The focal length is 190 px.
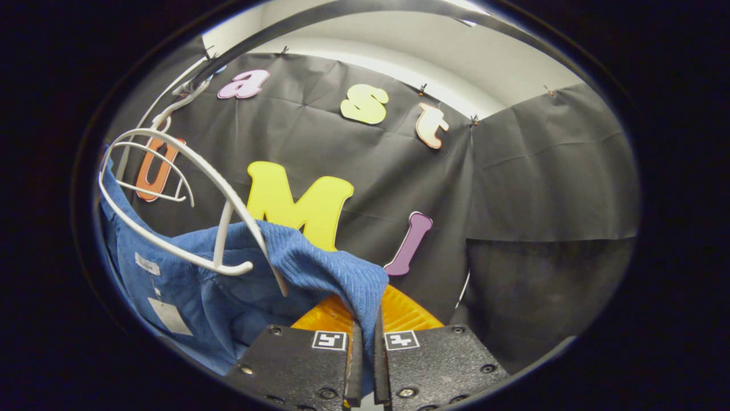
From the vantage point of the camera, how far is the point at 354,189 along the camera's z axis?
595mm

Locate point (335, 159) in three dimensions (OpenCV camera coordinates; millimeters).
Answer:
(-106, -189, 581)

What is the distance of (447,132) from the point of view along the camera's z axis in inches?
31.42

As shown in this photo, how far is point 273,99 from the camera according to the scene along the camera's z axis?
50.3 centimetres

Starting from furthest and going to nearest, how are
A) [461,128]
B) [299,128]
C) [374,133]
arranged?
[461,128]
[374,133]
[299,128]

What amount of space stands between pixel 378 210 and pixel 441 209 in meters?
0.295

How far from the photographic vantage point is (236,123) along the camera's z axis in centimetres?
45.0

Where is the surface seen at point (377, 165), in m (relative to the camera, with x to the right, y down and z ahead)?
(0.037, -0.176, 0.629)

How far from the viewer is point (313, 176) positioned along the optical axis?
1.814ft

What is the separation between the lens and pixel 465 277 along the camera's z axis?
744 millimetres

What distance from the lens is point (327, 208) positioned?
1.844 feet

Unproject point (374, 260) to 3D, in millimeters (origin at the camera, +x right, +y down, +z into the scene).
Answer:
(26, 195, 606)

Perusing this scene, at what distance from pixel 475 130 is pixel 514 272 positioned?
0.896 metres

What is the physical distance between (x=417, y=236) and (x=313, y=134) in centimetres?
56.1

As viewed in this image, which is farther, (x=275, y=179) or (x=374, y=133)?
(x=374, y=133)

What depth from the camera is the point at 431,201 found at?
27.80 inches

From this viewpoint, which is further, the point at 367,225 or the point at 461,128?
the point at 461,128

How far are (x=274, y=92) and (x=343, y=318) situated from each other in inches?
31.64

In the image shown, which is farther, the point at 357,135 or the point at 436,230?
the point at 436,230

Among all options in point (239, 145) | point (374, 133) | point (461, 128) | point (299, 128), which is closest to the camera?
point (239, 145)

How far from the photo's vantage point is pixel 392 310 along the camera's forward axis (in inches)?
3.54

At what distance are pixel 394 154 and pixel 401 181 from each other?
0.118m

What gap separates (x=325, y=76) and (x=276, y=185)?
59.4 centimetres
